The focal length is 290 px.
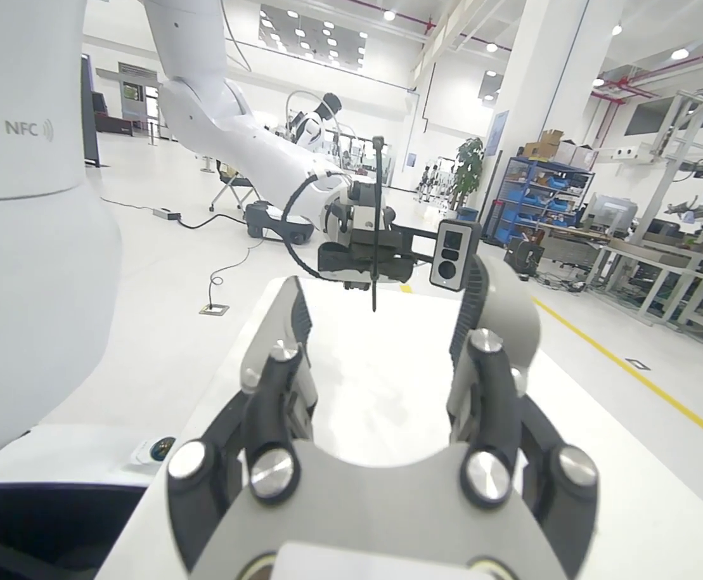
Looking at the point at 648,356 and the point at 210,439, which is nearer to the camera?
the point at 210,439

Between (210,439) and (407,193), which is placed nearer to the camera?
(210,439)

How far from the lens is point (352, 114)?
620.8cm

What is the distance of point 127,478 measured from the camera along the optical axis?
1.909 feet

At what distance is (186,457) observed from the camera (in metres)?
0.072

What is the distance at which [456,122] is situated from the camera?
6020 mm

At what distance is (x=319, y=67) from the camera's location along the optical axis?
5.891 m

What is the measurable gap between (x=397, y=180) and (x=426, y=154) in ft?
2.861

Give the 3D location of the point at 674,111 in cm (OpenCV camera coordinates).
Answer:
(351.6, -193.6, 257.5)

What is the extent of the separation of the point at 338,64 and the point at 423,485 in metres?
7.773

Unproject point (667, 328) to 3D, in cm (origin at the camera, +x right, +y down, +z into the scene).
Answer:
(327.5, 40.1, 259.5)

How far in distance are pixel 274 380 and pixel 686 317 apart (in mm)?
4356

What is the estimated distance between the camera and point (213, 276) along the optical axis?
2132 mm

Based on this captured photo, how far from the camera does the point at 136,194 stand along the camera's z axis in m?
3.594

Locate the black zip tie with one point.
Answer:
(376,214)

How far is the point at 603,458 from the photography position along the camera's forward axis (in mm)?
342

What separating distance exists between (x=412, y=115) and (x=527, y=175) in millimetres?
3346

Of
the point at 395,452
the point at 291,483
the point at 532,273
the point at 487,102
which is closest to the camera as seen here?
the point at 291,483
